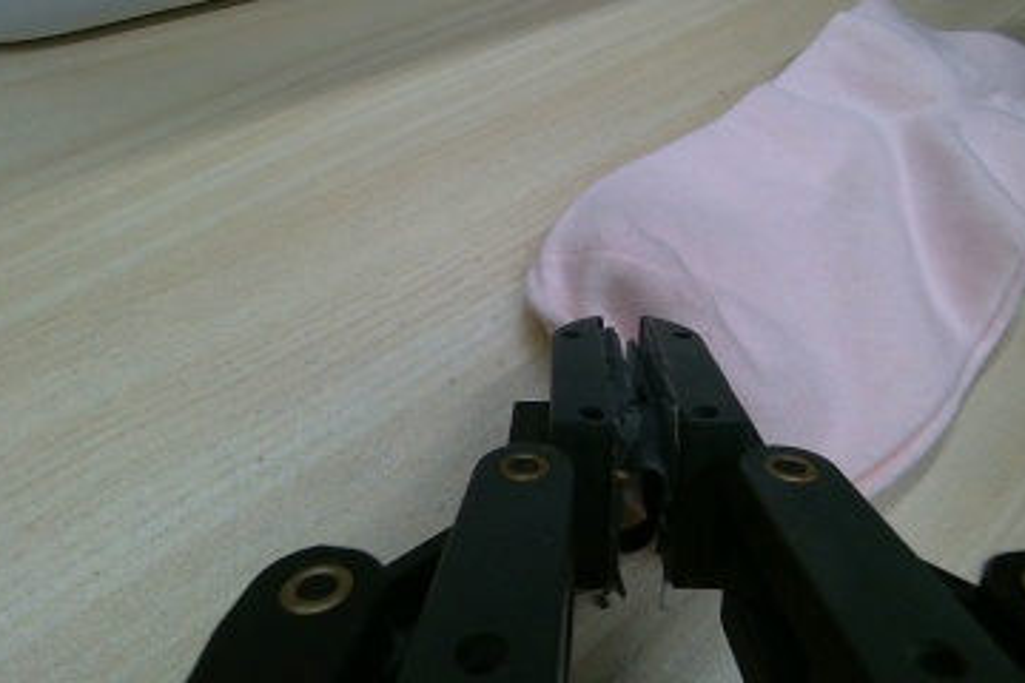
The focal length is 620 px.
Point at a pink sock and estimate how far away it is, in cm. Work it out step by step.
Pixel: (835, 231)
Endpoints: (729, 111), (965, 389)
Size in pixels = √((965 - 729)² + (389 - 111)²) = 365 px
Real size ≈ 8.6 cm
Depth = focal length × real size / size in pixels = 620 × 8.6 / 365 = 14.6 cm
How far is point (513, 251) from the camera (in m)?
0.133
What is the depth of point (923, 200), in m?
0.151
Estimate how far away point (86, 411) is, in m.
0.103
